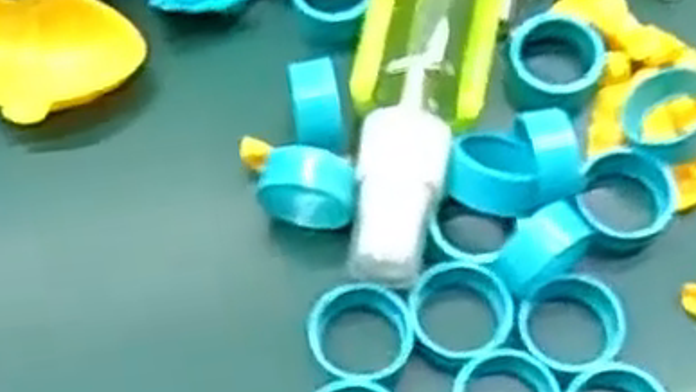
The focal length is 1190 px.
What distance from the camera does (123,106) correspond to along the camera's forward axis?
13.24 inches

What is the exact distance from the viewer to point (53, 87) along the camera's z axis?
1.056ft

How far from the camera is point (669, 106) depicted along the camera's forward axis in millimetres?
327

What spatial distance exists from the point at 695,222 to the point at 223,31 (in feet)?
0.47

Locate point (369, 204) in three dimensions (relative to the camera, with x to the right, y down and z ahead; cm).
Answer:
(0.5, 0.2, 30.0)

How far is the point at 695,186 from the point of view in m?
0.31

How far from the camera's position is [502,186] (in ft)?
1.00

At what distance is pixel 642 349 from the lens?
0.997 ft

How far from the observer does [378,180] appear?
0.30 m

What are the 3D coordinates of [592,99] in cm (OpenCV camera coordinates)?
(6.7, -2.6, 33.2)

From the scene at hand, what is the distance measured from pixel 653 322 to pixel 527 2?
99mm

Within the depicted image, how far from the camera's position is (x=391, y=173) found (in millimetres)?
303

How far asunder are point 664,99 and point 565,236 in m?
0.06

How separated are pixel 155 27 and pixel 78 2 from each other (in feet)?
0.08

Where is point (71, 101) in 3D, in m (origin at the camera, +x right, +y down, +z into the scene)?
(-0.075, -0.025, 0.322)

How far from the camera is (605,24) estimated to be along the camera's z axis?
332mm
